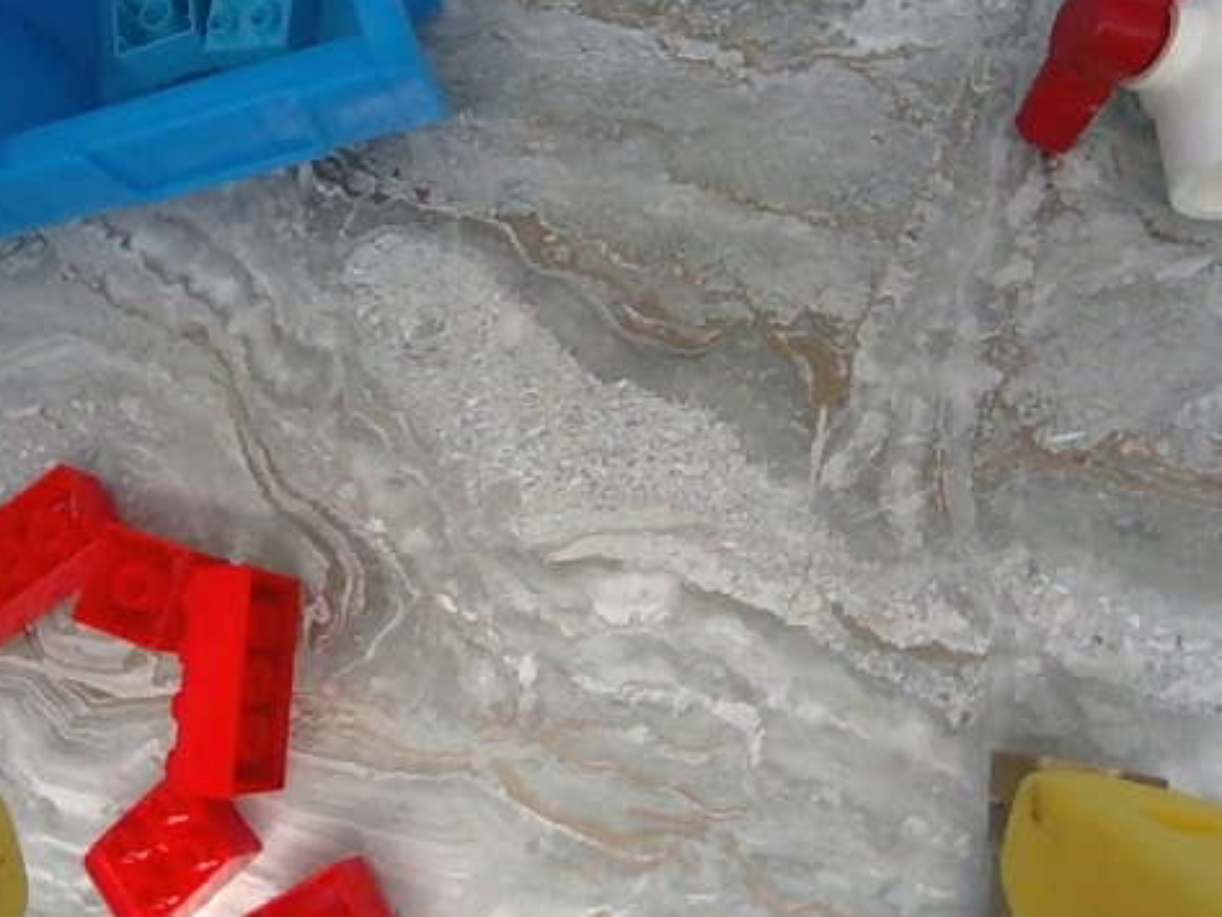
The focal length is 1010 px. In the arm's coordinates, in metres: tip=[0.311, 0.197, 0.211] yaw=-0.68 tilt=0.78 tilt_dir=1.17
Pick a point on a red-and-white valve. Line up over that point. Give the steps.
Red-and-white valve: at (1184, 50)
Spot straight below the gripper: (704, 786)
Gap right in the picture ≈ 0.139 m
Gap up in the picture ≈ 0.177 m
Picture right, in the arm's axes = (cos(yaw), sin(yaw)) = (cos(-0.68), sin(-0.68)) = (0.778, -0.629)
Picture up, in the arm's axes = (-sin(yaw), cos(yaw)) = (0.629, 0.778)
Move = gap right × picture right + gap up × picture up = 0.139 × (0.778, -0.629) + 0.177 × (0.629, 0.778) = (0.219, 0.050) m
New position = tip + move = (0.311, 0.197) + (0.219, 0.050) = (0.530, 0.247) m
Length of the move = √(0.219² + 0.050²) = 0.225 m
Lined up before the move (within 0.02 m)? 0.225 ≥ 0.02, so no
